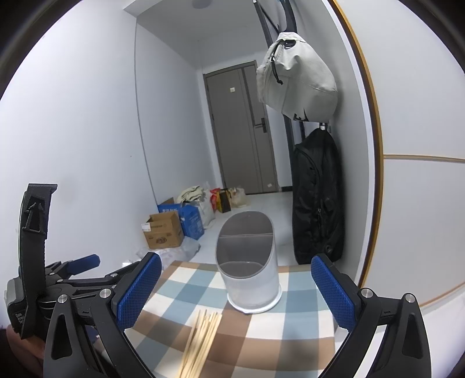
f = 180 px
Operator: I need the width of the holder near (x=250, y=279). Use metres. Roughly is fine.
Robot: about 0.10 m
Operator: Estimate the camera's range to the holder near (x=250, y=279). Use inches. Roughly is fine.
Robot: about 11 in
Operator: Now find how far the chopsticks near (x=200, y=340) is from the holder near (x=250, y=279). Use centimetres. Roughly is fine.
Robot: about 15 cm
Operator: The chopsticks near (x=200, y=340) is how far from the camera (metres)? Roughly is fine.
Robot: about 0.24 m
